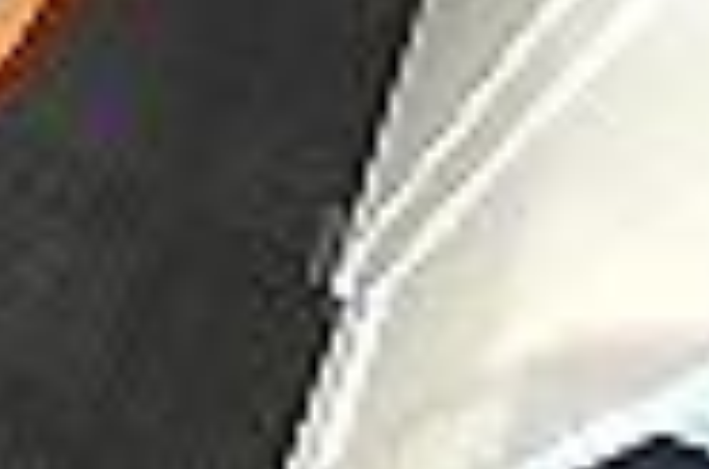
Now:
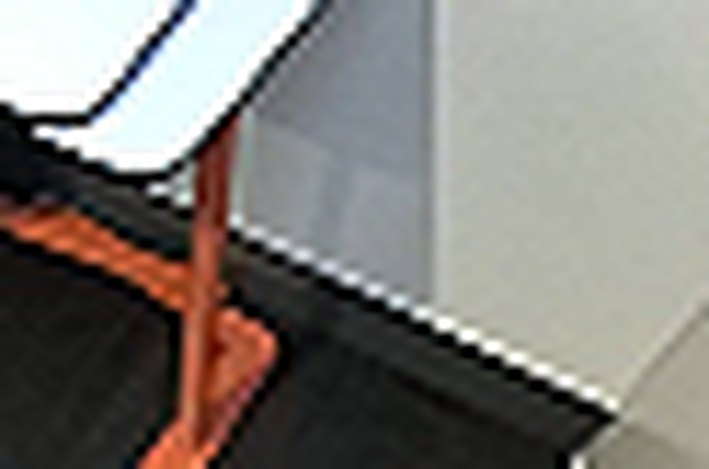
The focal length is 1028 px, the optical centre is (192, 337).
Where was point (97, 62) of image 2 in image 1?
out of view
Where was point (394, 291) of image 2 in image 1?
out of view
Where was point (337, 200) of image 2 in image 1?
out of view
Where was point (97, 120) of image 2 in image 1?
out of view
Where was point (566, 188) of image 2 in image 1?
out of view
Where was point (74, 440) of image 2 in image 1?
out of view
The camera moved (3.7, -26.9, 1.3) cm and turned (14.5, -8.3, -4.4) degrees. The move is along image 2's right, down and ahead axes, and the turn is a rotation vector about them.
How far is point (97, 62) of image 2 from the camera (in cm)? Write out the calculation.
Match in image 1: out of view, so can't triangulate
Estimated depth ≈ 64.8 cm
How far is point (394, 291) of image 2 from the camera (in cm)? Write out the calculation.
Match in image 1: out of view, so can't triangulate
Estimated depth ≈ 127.6 cm
